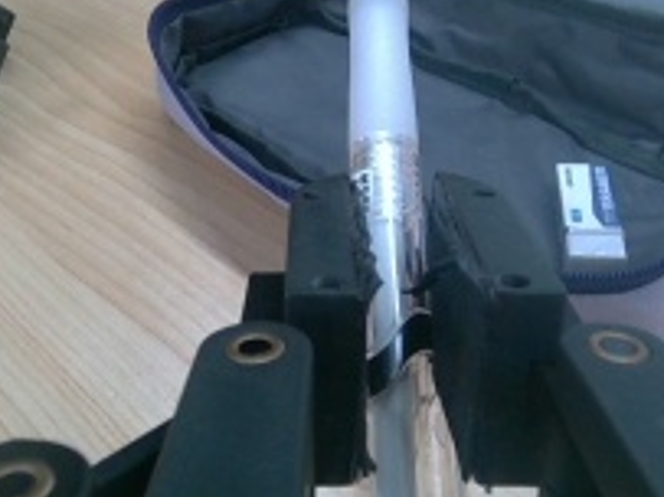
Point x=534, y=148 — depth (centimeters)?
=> I'd estimate 26.3 cm.
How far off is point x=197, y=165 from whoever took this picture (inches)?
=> Estimated at 11.0 in.
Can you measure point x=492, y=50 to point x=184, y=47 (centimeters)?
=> Estimated: 12.9 cm.
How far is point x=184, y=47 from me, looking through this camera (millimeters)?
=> 292 mm from the camera.
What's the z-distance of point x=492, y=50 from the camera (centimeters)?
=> Around 29.5 cm.
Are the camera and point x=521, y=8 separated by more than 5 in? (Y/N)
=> Y
